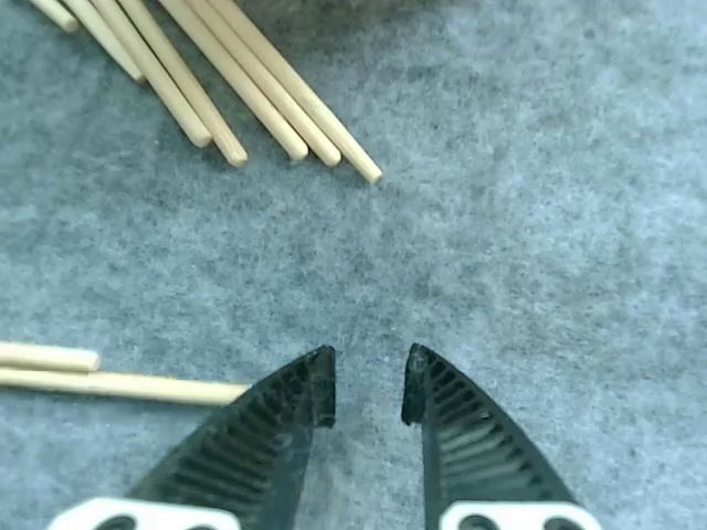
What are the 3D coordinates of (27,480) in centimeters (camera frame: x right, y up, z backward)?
(-8.8, -5.6, -12.8)

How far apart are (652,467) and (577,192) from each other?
0.08m

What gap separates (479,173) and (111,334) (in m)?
0.11

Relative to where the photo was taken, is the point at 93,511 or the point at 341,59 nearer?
the point at 93,511

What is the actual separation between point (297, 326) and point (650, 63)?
5.30 inches

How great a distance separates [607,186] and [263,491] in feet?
0.41

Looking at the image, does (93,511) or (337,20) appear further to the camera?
(337,20)

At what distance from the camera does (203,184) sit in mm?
143

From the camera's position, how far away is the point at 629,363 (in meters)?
0.14

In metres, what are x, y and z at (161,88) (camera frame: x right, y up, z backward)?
(-0.058, 0.050, -0.142)

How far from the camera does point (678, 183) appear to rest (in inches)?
5.80

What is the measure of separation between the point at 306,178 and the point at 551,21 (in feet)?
0.30

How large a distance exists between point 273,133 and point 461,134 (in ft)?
0.18

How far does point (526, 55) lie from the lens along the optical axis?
0.15 m

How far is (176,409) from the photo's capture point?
13.3 centimetres

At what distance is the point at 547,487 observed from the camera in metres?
0.08

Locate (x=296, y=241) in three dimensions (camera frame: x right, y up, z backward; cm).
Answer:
(-2.0, 0.7, -14.1)

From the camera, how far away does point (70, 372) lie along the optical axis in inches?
5.18

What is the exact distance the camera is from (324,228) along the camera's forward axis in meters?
0.14

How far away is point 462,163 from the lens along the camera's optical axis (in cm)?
14.7
